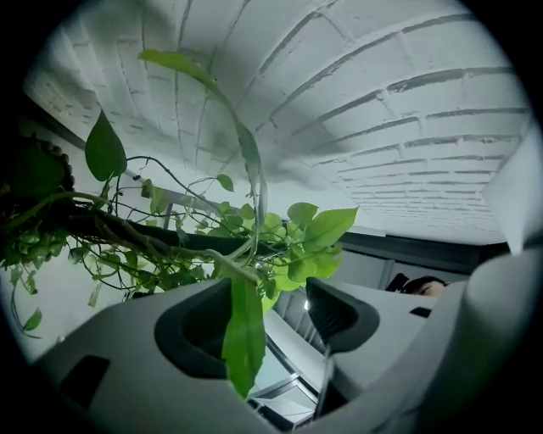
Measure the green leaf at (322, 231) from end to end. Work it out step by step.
True span ≈ 18.0 cm
Opposite edges: (305, 249), (345, 209)
Span in pixels = √((345 − 305)² + (249 − 209)²) = 57 px
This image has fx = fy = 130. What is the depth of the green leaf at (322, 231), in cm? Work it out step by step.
Depth = focal length × true span / span in pixels = 130 × 18.0 / 57 = 41.1 cm
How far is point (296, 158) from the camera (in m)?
0.356
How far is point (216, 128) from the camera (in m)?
0.280
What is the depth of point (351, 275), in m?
1.769
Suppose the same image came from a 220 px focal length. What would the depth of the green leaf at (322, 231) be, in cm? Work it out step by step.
Depth = focal length × true span / span in pixels = 220 × 18.0 / 57 = 69.5 cm
